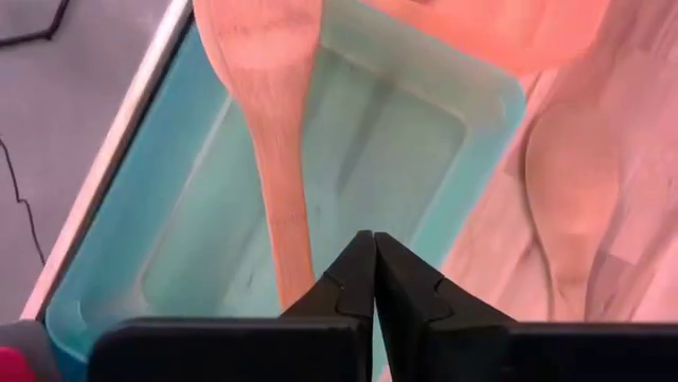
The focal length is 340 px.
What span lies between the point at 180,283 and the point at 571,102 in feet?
1.015

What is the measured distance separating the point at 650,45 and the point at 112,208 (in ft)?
1.282

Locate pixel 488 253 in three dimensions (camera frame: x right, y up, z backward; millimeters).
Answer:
(105, -41, -243)

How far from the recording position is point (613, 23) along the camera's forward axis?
0.779ft

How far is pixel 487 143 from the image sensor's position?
0.798 feet

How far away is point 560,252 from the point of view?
23.2cm

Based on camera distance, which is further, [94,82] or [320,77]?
[94,82]

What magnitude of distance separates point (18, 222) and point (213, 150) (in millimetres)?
1283

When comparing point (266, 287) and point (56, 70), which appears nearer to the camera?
point (266, 287)

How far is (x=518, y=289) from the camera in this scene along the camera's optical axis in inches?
9.49

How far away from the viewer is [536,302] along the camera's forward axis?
9.45 inches

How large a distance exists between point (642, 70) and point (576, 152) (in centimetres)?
7.4

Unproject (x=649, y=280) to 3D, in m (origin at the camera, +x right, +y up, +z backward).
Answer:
(0.214, -0.059, -0.235)

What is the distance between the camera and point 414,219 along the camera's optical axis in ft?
0.809

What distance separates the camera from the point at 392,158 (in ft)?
0.813

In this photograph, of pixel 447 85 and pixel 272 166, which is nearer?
pixel 272 166

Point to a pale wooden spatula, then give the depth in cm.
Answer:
[278,159], 18.9 cm

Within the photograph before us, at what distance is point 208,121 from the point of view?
0.252 metres
